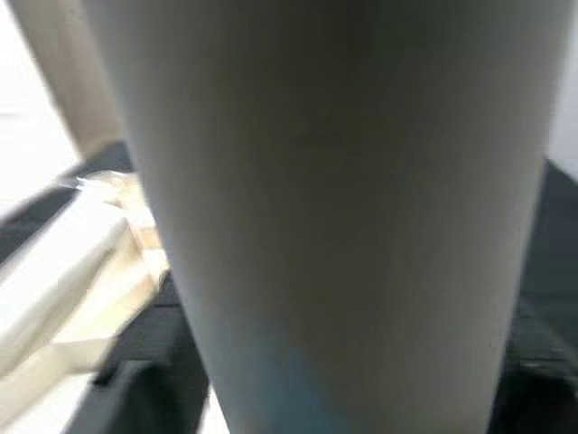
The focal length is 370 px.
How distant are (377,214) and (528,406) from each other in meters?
0.044

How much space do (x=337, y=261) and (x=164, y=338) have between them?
3.7cm

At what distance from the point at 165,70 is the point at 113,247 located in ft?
1.422

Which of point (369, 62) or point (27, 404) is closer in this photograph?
point (369, 62)

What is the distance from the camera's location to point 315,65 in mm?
42

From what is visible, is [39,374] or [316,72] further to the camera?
[39,374]

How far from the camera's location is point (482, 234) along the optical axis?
0.052m

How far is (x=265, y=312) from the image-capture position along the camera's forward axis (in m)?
0.056

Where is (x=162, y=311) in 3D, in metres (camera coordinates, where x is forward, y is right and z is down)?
(0.071, -0.025, 0.019)

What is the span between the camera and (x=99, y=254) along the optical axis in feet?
1.363

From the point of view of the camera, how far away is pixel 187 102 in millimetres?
46

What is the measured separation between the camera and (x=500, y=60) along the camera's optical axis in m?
0.043

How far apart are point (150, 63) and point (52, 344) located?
358 mm

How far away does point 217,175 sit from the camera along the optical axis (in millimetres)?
49

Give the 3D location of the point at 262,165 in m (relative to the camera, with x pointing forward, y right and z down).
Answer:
(0.047, -0.003, -0.006)

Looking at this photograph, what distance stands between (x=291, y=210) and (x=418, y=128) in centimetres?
1.9

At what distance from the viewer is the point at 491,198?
5.0 centimetres

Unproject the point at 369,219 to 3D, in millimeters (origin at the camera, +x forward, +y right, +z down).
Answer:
(48, 11, 1)

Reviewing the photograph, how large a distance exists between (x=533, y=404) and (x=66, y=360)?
341mm

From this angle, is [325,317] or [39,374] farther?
[39,374]

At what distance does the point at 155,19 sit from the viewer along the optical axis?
4.3 centimetres
